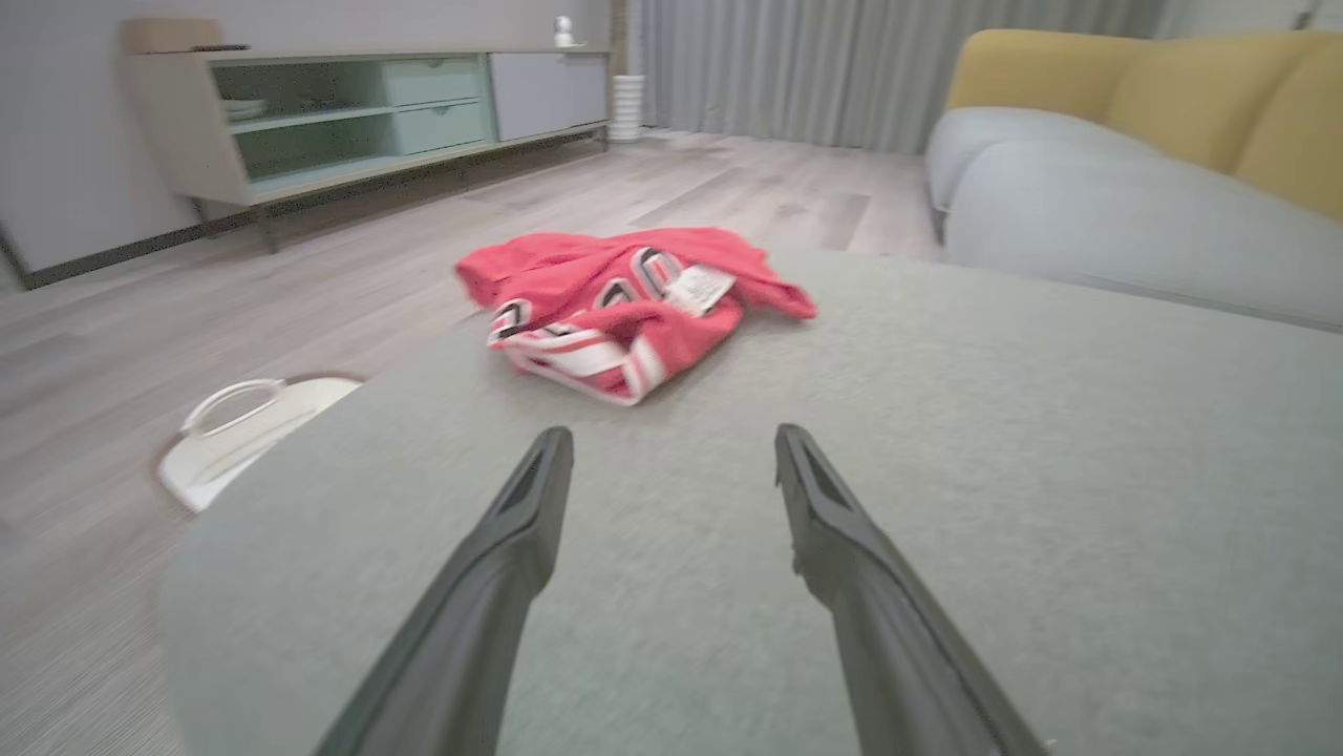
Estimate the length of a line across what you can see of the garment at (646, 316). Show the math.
True size ≈ 18.7 cm
Endpoints: (492, 323), (816, 309)
Size in pixels = √((816 - 492)² + (323 - 309)²) = 324 px
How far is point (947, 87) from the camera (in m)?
2.969
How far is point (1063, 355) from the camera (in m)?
0.284
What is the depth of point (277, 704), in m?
0.158
